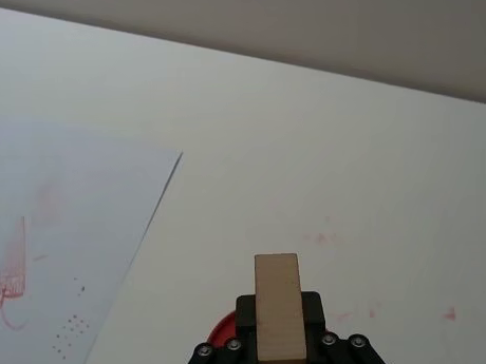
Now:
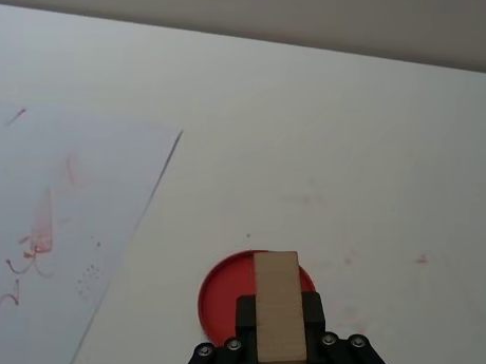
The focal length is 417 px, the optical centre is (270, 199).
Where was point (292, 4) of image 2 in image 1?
[301, 22]
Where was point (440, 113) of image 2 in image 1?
[457, 146]
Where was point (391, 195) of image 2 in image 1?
[414, 236]
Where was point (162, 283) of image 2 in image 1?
[159, 338]
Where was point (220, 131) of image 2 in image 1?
[223, 156]
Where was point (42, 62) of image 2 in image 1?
[20, 68]
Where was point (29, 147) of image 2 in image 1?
[0, 166]
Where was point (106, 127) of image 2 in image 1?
[93, 146]
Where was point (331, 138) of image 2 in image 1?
[345, 169]
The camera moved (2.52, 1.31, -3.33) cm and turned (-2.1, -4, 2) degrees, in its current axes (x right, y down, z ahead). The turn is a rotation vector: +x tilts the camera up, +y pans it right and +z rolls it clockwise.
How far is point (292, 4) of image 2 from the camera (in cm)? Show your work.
Same point in image 1: (301, 22)
Lens distortion: small
Without the rotation = (301, 22) rotated by (2.1, 4, -2) degrees = (325, 1)
Parallax in x = 325 - 292 = 33 px
Pixels from centre = 325 - 270 = 55 px
Depth = (focal length * move right - pixels from centre * move ahead) / parallax = (417 * 2.52 - 55 * (-3.33)) / 33 = (1050.84 - (-183.15)) / 33 = 1233.99 / 33 = 37.4 cm
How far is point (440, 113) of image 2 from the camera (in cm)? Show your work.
Same point in image 1: (457, 146)
Lens distortion: small
Without the rotation = (457, 146) rotated by (2.1, 4, -2) degrees = (492, 121)
Parallax in x = 492 - 440 = 52 px
Pixels from centre = 492 - 270 = 222 px
Depth = (focal length * move right - pixels from centre * move ahead) / parallax = (417 * 2.52 - 222 * (-3.33)) / 52 = (1050.84 - (-739.26)) / 52 = 1790.1 / 52 = 34.4 cm
